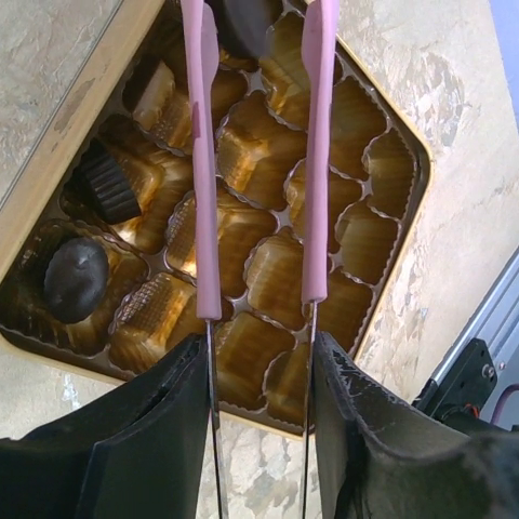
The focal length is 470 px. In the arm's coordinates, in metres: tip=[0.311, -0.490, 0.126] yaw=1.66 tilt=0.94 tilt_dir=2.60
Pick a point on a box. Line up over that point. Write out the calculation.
Box: pixel (37, 184)
Spot straight below the gripper: (154, 302)
Gap right in the image ~ -0.050 m
Gap up in the image ~ 0.051 m
Image right, in the arm's axes = (cos(yaw), sin(yaw)) = (cos(1.66), sin(1.66)) = (-0.089, 0.996)
Image up, in the arm's axes = (-sin(yaw), cos(yaw)) = (-0.996, -0.089)
Move = gap right * image right + gap up * image up = -0.050 * (-0.089, 0.996) + 0.051 * (-0.996, -0.089) = (-0.046, -0.054) m
New position = tip + move = (0.311, -0.490) + (-0.046, -0.054) = (0.265, -0.544) m
Length of the move = sqrt((-0.046)**2 + (-0.054)**2) = 0.071 m
Lined up already (within 0.02 m)? 0.071 >= 0.02, so no
